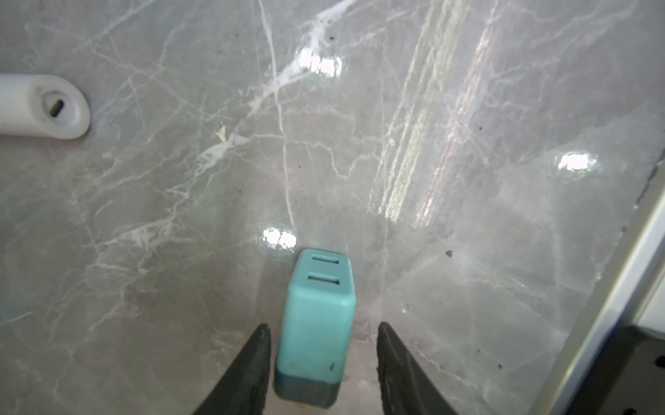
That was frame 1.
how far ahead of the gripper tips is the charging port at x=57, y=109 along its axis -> 4.6 centimetres
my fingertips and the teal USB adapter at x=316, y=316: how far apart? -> 1.6 centimetres
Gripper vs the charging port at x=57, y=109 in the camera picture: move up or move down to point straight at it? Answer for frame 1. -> up
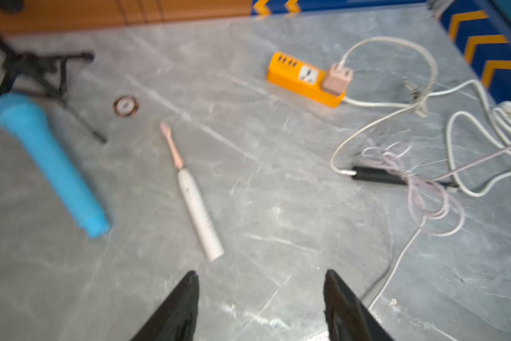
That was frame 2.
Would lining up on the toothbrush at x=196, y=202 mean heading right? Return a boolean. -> false
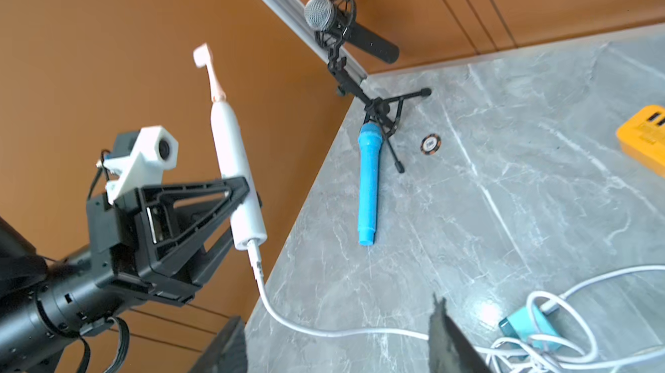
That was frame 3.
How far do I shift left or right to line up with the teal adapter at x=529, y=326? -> 19.5 centimetres to the right
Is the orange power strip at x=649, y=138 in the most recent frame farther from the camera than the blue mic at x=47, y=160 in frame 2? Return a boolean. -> true
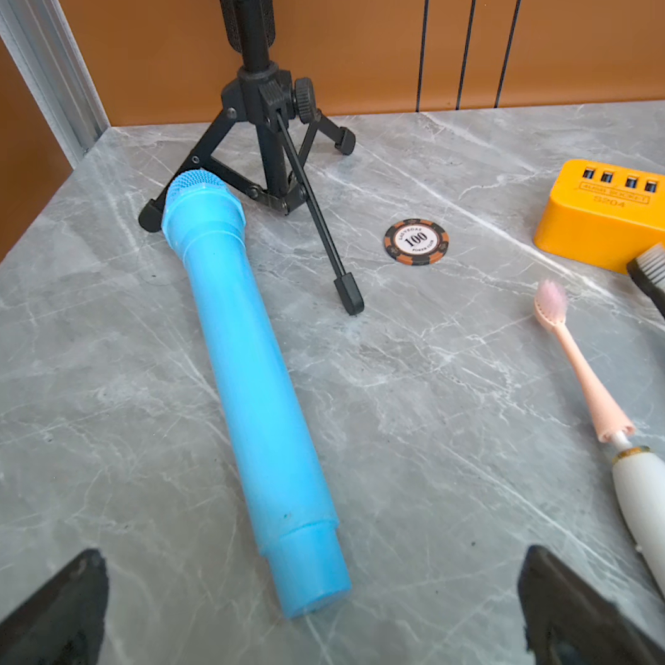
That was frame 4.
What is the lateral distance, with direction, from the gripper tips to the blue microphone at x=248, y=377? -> 2.9 centimetres to the left
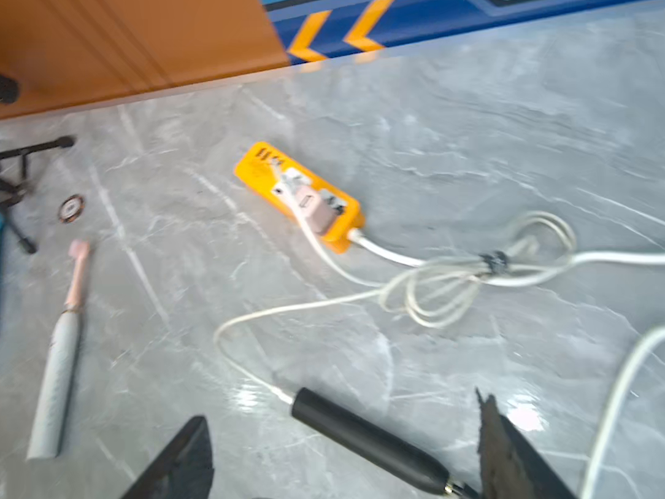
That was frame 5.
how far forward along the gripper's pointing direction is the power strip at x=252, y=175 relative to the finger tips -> 36.8 centimetres
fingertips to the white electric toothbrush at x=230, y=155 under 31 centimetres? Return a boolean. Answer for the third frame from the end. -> true
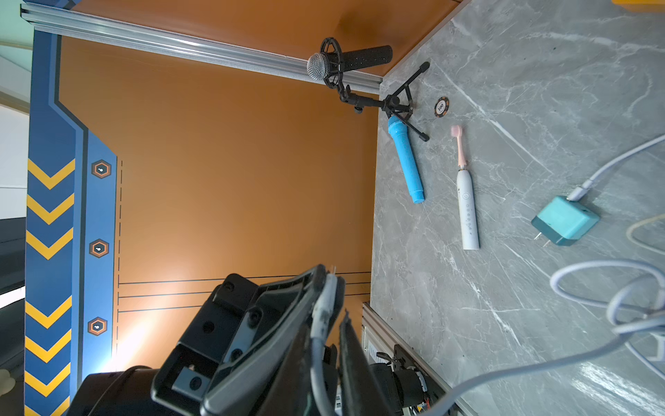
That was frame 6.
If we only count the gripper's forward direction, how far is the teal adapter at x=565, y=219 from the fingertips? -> 18.1 centimetres
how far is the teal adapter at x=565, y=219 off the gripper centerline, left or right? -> 28.5 centimetres to the right
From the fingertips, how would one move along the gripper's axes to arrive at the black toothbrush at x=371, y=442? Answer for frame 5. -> 1.7 centimetres to the right, 21.8 centimetres down, 15.2 centimetres forward
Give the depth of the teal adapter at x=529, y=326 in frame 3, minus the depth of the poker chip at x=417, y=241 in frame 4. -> 7.9 centimetres
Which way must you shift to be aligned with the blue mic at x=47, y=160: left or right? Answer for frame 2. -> left
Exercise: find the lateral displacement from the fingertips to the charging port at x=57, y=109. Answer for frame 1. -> 11.8 centimetres to the left
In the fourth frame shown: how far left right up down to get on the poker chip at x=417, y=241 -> 6.3 centimetres to the right, 1.4 centimetres up
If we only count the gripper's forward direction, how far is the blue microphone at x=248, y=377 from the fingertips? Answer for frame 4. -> 9.0 centimetres
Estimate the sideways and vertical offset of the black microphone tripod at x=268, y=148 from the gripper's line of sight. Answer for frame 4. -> 2.8 centimetres to the left, 6.5 centimetres up
